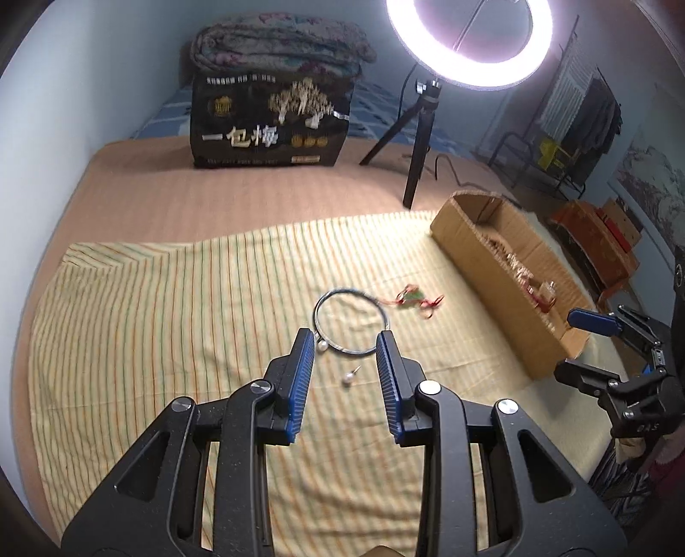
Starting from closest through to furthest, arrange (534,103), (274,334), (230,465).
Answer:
(230,465) < (274,334) < (534,103)

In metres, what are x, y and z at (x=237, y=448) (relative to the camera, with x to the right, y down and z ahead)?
(-0.025, 0.043, 0.049)

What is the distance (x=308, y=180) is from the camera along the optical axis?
370 millimetres

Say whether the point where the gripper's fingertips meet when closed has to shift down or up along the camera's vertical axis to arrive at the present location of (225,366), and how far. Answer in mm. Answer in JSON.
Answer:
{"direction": "down", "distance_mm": 38}

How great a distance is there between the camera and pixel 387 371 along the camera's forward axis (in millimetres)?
90

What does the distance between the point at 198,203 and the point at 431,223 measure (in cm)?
30.5

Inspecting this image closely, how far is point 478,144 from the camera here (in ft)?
6.14

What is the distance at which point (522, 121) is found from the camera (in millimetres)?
1689

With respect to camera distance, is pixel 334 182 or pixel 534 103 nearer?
pixel 334 182

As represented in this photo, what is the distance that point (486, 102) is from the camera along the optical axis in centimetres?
154.2

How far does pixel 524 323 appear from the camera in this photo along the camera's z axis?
235 millimetres

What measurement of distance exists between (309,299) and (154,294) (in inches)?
5.77

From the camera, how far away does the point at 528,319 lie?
0.23 metres

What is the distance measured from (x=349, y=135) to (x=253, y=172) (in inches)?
11.96

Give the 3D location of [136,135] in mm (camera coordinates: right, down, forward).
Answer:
(-470, -308, 403)

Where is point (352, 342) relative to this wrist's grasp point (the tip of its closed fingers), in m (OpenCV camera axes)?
(0.008, 0.027, 0.091)

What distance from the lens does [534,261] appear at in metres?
0.35

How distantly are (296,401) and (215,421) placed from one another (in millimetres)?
26

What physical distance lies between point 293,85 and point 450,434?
1.284 feet

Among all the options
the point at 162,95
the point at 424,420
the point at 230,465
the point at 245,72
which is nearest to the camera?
the point at 230,465

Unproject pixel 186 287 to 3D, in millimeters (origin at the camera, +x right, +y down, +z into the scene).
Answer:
(-142, 15, 209)

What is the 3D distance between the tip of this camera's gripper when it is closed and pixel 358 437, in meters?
0.10

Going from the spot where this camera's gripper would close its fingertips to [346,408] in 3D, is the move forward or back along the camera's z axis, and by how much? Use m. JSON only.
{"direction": "forward", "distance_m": 0.053}

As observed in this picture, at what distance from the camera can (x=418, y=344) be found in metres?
0.23

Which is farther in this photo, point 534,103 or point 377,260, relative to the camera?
point 534,103

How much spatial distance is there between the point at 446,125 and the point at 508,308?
1939mm

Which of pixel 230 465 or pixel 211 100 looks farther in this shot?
pixel 211 100
